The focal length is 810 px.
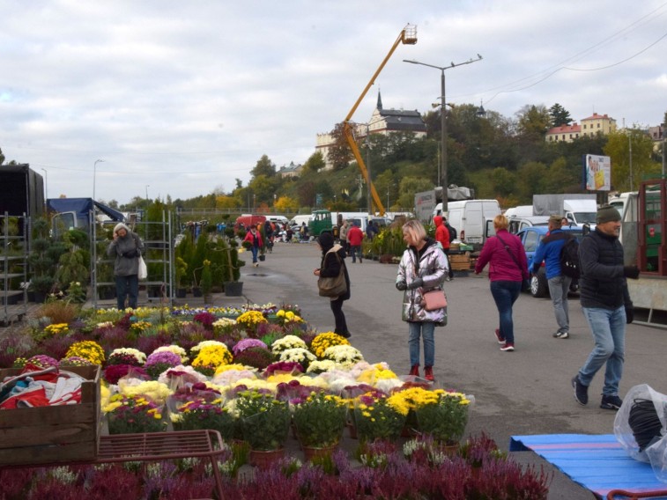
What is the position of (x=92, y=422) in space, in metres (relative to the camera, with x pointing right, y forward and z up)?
(-1.15, 3.90, -0.82)

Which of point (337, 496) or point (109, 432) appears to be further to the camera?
point (109, 432)

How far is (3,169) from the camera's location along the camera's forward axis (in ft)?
72.0

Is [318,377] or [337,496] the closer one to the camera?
[337,496]

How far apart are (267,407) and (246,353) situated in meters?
3.04

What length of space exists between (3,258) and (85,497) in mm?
12812

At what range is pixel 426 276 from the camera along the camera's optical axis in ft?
29.8

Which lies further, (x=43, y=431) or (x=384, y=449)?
(x=384, y=449)

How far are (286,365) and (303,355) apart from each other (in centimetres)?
106

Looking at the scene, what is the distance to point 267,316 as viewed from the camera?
43.2ft

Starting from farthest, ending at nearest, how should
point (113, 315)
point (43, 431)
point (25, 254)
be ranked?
point (25, 254) > point (113, 315) > point (43, 431)

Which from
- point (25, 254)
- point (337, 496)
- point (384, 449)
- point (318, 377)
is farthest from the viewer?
point (25, 254)

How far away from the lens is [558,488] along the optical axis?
212 inches

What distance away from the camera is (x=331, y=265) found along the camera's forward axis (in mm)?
12635

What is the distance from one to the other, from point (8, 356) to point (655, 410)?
24.2 feet

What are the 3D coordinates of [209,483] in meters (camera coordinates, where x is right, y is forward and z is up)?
(-0.75, 4.95, -1.42)

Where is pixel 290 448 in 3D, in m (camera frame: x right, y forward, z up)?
(-0.35, 6.68, -1.63)

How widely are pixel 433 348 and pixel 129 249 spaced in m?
7.67

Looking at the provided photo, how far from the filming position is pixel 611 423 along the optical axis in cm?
752

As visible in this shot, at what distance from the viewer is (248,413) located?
626 centimetres

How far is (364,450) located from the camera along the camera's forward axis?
5954mm

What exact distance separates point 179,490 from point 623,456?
284cm

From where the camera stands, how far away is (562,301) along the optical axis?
1310 cm
